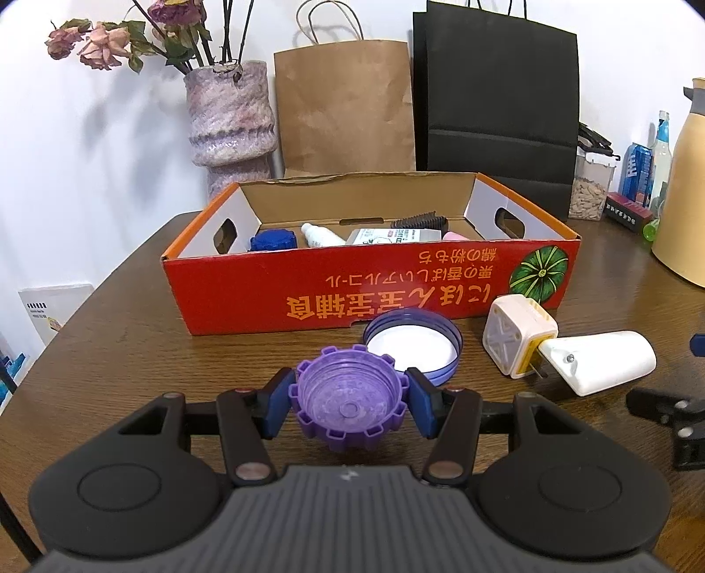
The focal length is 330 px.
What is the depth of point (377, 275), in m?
0.22
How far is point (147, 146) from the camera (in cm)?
49.2
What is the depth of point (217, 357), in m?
0.22
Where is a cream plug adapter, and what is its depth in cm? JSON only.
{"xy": [520, 337], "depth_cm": 17.7}
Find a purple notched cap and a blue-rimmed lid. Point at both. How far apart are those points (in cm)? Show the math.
Purple notched cap: at (348, 399), depth ≈ 13.6 cm
Blue-rimmed lid: at (412, 348), depth ≈ 22.1 cm
Gap in the image plane ≈ 4.4 cm
Depth gap = 22.1 - 13.6 = 8.5 cm
Distance = √(gap in the image plane² + depth gap²) = √(4.4² + 8.5²) = 9.6 cm
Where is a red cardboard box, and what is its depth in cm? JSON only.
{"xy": [361, 282], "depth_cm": 22.4}
